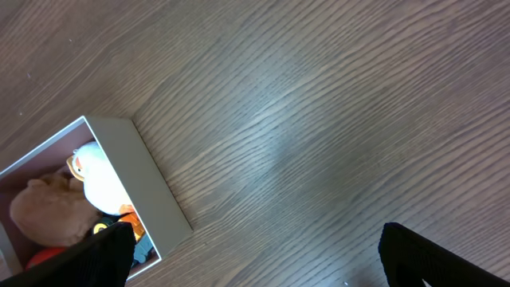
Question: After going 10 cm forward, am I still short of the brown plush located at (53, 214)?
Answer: Yep

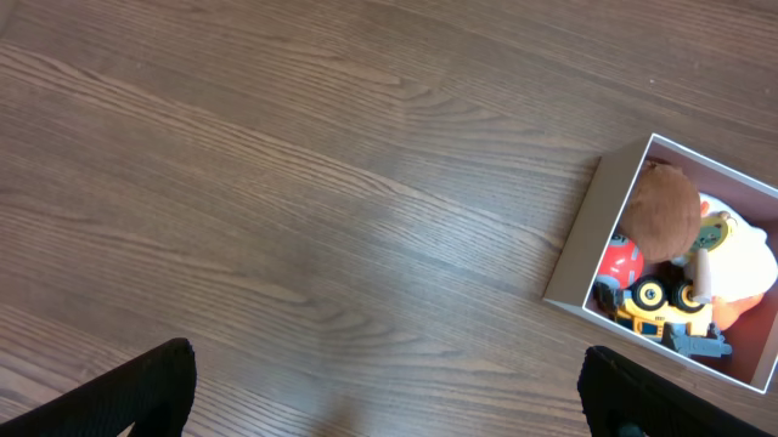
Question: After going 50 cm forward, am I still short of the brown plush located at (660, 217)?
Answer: Nope

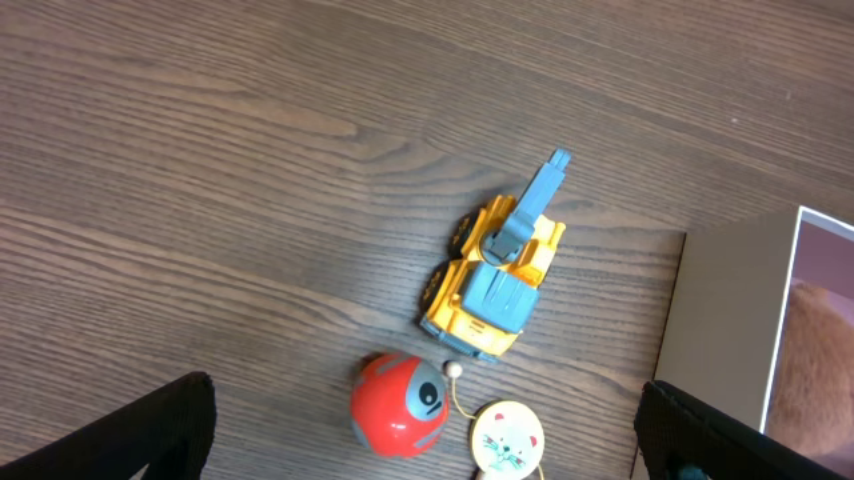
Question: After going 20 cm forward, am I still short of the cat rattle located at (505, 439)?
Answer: Nope

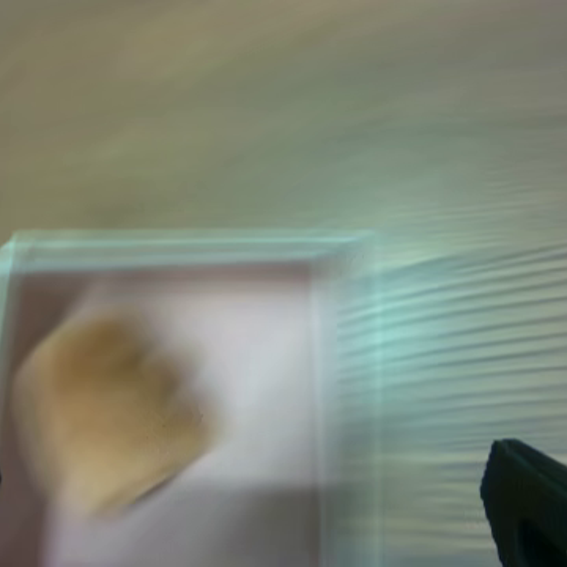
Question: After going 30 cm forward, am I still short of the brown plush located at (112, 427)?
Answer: Nope

